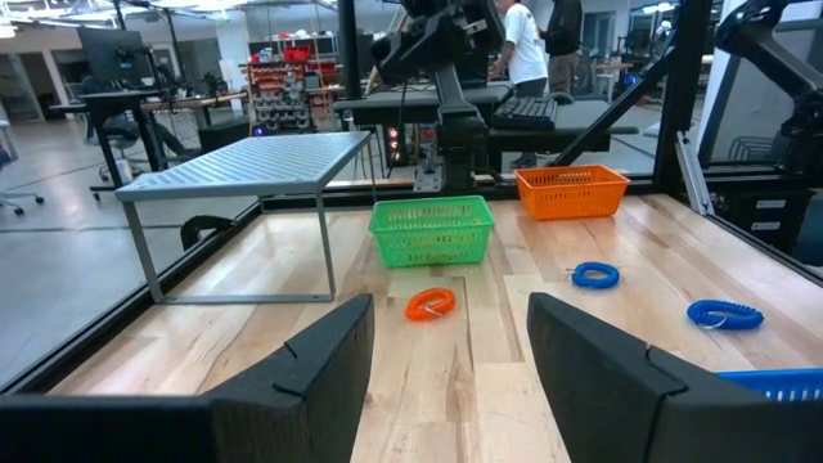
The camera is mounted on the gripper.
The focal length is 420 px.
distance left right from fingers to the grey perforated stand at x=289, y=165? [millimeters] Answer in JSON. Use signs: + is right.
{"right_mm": -156}

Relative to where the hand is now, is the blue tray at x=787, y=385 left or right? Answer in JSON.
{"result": "right"}

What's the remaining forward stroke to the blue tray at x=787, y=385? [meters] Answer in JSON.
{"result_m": 0.096}

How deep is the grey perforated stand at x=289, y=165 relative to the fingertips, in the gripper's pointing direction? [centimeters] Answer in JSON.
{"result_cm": 38.1}

